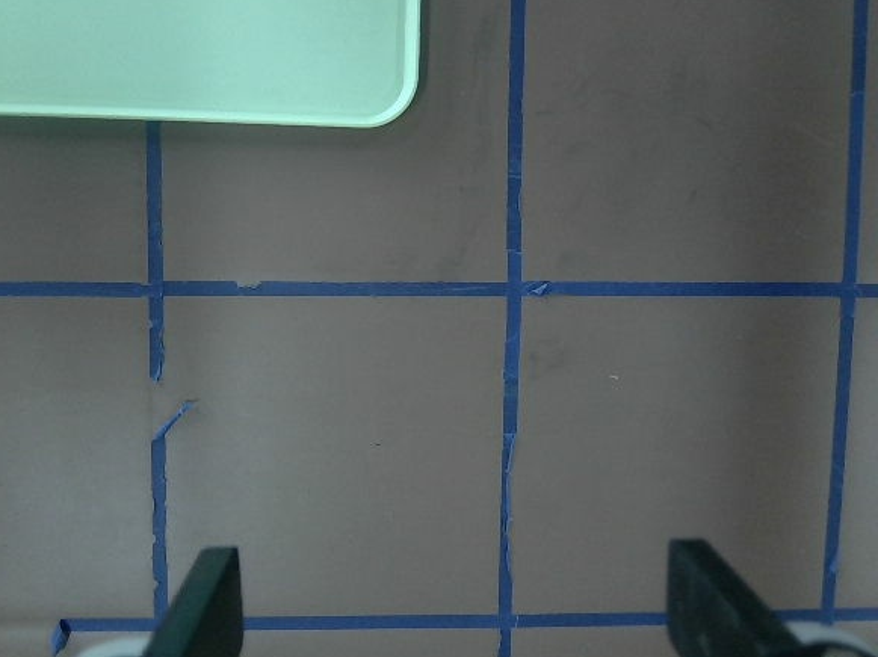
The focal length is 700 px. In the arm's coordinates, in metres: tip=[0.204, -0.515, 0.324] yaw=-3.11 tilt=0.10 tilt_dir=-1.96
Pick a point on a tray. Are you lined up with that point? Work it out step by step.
Tray: at (154, 26)
Where the gripper would land: (401, 384)
Offset right in the image: about -0.156 m
Offset up in the image: about 0.242 m
Image right, in the arm's axes = (cos(yaw), sin(yaw)) = (cos(-3.11), sin(-3.11)) = (-1.000, -0.032)
Image up, in the arm's axes = (-sin(yaw), cos(yaw)) = (0.032, -1.000)
Move = offset right * image right + offset up * image up = -0.156 * (-1.000, -0.032) + 0.242 * (0.032, -1.000) = (0.164, -0.237) m
Goal = tip + move = (0.204, -0.515) + (0.164, -0.237) = (0.368, -0.752) m
Length of the move = sqrt(0.164^2 + (-0.237)^2) = 0.288 m
Lined up (within 0.02 m)? 0.288 >= 0.02, so no
